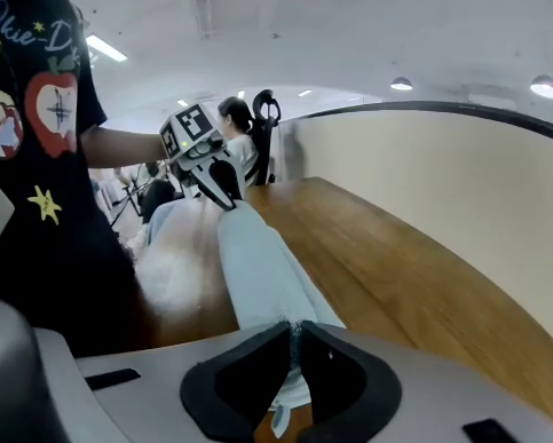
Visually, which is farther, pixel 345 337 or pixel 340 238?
pixel 340 238

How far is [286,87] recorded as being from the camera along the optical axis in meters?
3.960

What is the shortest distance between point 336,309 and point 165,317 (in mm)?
230

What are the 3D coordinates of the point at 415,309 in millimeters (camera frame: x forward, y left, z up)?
(161, -175, -110)

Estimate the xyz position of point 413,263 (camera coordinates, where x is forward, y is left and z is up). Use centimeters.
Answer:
(22.9, -22.8, -6.7)

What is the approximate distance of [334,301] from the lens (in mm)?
197

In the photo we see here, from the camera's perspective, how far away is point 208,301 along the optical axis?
219 mm

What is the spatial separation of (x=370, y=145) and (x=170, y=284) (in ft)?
1.815

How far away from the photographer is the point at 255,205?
1.680ft

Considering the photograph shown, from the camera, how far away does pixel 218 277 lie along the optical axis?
0.259 meters

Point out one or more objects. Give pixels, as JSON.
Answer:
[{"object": "plain beige wall", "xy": [472, 188]}]

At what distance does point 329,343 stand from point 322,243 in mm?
249

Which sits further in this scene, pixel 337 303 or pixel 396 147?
pixel 396 147

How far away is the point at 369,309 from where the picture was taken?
0.178 meters

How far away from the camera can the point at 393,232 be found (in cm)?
31.2

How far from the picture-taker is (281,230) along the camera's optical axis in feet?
1.204

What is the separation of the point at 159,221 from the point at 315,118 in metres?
0.973

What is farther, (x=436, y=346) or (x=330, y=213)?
(x=330, y=213)
